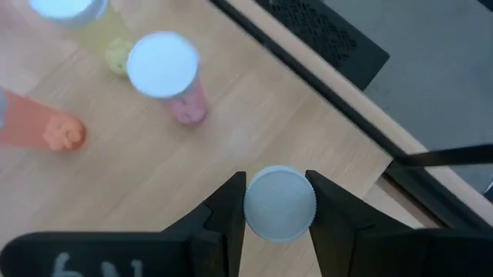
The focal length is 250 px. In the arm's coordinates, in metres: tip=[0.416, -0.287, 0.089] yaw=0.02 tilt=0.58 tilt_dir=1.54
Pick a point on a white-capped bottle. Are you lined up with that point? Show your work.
White-capped bottle: pixel (279, 204)
Where the gripper would land: (275, 181)
Gap right in the picture ≈ -0.002 m
Gap up in the picture ≈ -0.009 m
Picture right, in the arm's axes = (cos(yaw), sin(yaw)) = (cos(0.02), sin(0.02)) = (1.000, 0.020)
Picture up, in the arm's axes = (-sin(yaw), cos(yaw)) = (-0.020, 1.000)
Move = gap right × picture right + gap up × picture up = -0.002 × (1.000, 0.020) + (-0.009) × (-0.020, 1.000) = (-0.002, -0.009) m
Target = tip + move = (0.416, -0.287) + (-0.002, -0.009) = (0.414, -0.296) m
Distance to move = √((-0.002)² + (-0.009)²) = 0.009 m
Lined up (within 0.02 m)? 0.009 < 0.02, so yes
